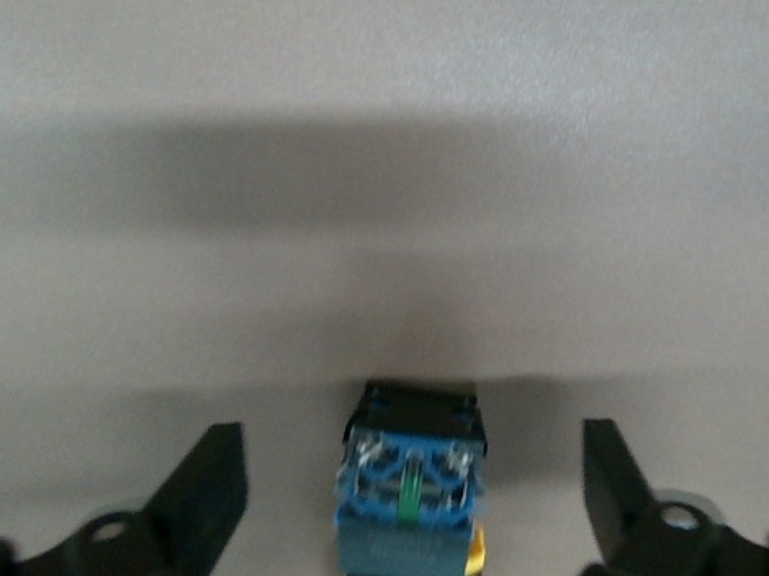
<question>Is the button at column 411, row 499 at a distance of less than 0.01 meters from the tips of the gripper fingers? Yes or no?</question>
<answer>no</answer>
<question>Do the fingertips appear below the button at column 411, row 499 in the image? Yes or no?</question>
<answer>no</answer>
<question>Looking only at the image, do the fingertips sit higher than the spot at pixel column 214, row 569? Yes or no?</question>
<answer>yes</answer>
